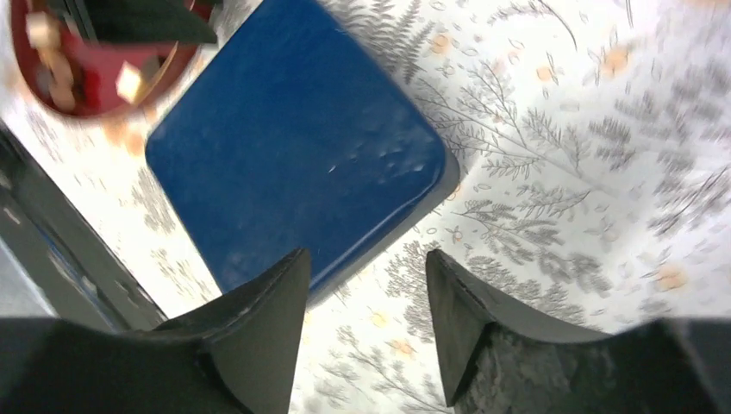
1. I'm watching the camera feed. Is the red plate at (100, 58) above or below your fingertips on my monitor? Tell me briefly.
In the image, the red plate at (100, 58) is above the fingertips.
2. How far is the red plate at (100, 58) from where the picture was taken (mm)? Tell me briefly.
I'd say 400 millimetres.
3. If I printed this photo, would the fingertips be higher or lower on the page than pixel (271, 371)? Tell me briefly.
In the photo, the fingertips appear higher than pixel (271, 371).
